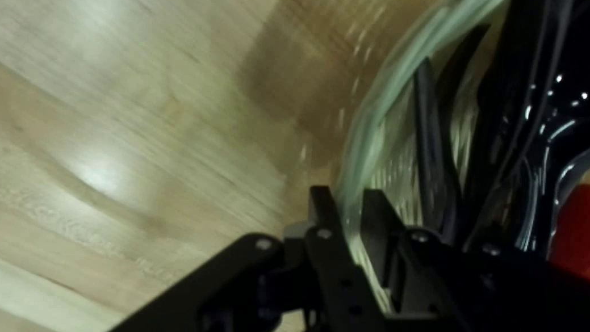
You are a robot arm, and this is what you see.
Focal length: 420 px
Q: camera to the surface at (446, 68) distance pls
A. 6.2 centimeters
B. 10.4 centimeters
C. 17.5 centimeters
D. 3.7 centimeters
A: C
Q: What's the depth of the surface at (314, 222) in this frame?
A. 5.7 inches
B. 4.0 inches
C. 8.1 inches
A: A
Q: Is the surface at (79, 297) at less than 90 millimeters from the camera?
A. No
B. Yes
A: A
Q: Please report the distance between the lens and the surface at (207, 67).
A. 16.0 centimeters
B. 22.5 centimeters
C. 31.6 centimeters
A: A
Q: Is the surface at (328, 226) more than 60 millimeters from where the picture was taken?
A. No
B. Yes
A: B
